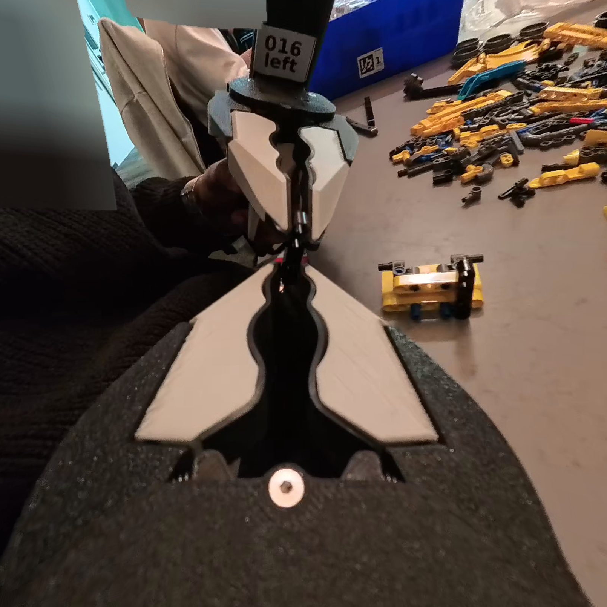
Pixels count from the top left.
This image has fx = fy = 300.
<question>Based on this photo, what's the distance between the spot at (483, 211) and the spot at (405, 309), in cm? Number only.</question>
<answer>10.8</answer>
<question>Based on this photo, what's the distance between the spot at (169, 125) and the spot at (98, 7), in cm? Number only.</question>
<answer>515.4</answer>
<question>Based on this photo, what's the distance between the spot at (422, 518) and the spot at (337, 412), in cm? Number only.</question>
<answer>2.5</answer>
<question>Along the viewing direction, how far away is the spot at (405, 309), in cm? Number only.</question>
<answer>19.3</answer>
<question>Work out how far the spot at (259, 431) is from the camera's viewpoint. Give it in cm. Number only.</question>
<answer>7.4</answer>
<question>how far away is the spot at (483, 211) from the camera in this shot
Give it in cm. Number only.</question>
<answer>23.0</answer>
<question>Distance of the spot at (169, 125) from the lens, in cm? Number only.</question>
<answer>92.9</answer>
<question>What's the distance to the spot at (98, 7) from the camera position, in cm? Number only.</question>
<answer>391.4</answer>
